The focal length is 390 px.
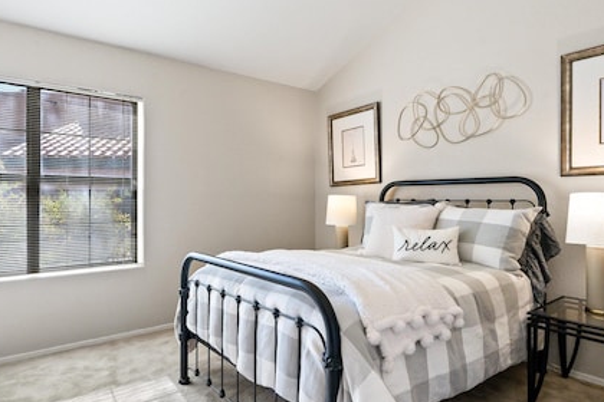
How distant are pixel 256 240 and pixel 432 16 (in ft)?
8.38

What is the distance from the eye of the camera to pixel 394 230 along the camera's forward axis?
2.69 metres

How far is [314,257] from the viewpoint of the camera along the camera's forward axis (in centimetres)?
231

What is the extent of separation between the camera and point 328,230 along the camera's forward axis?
4.38m

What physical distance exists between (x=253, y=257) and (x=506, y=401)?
1.60 meters

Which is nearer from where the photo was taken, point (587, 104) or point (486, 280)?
point (486, 280)

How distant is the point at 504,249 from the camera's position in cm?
237

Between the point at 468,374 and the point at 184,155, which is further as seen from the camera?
the point at 184,155

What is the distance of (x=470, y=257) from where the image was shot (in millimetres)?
2502

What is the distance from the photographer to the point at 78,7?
2.68 meters

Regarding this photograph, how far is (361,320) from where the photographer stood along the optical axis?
4.75 feet

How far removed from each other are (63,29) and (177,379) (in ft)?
8.65

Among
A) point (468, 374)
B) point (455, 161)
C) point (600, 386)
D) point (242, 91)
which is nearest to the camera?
point (468, 374)

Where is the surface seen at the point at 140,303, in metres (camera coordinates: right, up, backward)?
(-1.38, -0.87, -3.23)

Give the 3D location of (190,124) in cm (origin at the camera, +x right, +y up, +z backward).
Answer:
(-103, 70, -354)

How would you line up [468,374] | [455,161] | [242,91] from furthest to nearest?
[242,91], [455,161], [468,374]

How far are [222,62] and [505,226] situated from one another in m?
2.71

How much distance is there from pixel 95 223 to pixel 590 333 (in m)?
3.32

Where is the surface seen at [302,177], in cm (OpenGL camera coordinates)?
(-1, 26, -441)

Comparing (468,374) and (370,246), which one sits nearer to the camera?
(468,374)

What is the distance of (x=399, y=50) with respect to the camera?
3598mm

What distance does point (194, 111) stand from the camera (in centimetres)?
357

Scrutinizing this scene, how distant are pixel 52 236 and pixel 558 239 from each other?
11.7 ft
